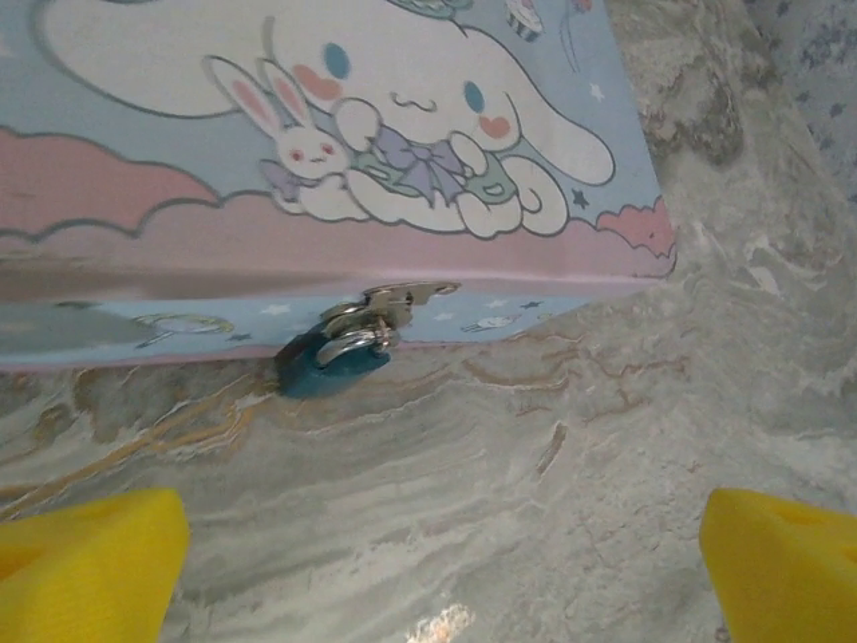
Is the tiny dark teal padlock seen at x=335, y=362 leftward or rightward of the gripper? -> Left
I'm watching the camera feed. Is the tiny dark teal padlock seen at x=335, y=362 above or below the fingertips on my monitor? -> Above
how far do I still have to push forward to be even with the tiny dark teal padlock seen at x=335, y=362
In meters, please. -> Roughly 0.05 m
